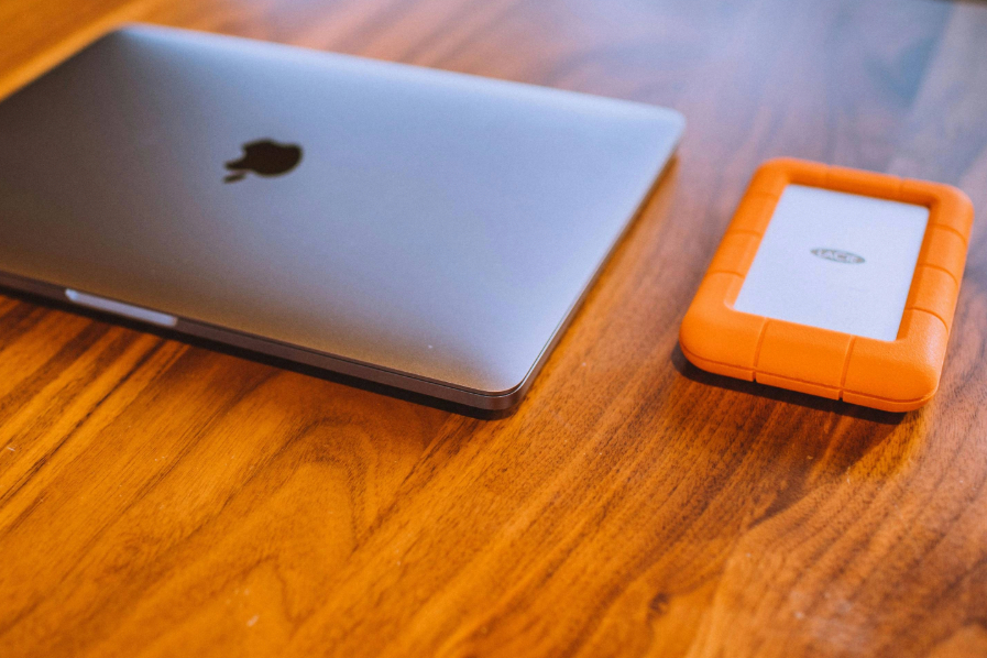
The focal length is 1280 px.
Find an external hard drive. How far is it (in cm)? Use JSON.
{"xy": [835, 286], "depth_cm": 43.3}
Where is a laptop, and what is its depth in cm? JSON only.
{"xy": [285, 201], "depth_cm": 47.7}
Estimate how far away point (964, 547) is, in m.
0.382
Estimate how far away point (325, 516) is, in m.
0.401
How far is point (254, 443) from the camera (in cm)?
42.5
